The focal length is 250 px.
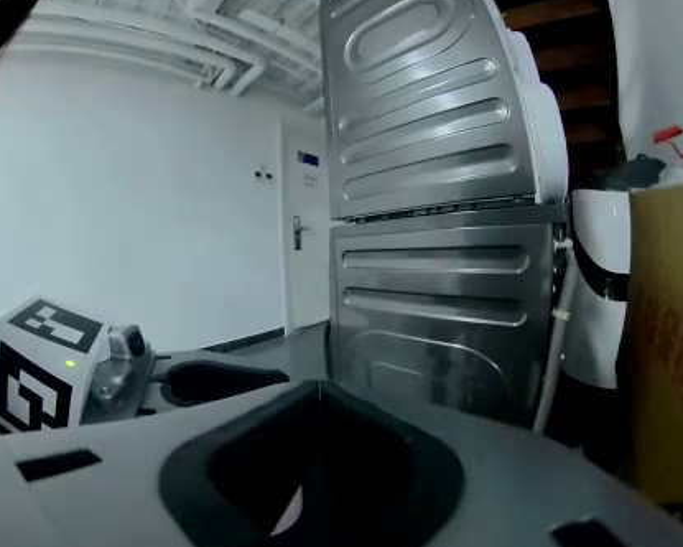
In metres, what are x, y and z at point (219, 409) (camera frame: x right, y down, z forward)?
(-0.043, 0.050, 0.079)

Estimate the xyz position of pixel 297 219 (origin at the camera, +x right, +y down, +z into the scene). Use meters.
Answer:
(-0.410, -0.494, 2.236)

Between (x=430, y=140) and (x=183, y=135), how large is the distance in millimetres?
1831

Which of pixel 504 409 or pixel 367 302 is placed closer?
pixel 504 409

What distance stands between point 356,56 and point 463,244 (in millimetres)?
538

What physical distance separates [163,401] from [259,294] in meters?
1.972

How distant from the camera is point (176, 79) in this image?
4.420ft

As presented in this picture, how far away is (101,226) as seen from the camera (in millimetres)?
1156

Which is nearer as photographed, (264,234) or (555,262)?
(555,262)

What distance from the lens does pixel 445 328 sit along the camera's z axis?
1.530 ft

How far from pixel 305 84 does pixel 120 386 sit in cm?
267.1

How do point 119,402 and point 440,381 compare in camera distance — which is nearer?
point 119,402

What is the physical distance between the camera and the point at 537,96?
0.330 m

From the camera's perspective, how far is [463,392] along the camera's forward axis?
44.8cm

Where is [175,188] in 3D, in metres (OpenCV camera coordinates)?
(-1.164, -0.587, 1.477)

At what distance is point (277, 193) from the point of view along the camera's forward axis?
207.1cm

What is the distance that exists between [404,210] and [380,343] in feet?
0.995

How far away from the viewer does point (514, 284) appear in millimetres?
376

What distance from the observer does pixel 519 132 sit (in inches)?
13.15

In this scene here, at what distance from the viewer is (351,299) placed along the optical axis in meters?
0.614

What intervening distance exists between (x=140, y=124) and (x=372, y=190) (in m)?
1.802

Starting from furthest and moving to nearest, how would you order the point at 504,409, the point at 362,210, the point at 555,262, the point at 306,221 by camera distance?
the point at 306,221 → the point at 362,210 → the point at 504,409 → the point at 555,262

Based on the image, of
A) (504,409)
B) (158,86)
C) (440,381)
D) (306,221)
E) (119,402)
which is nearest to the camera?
(119,402)
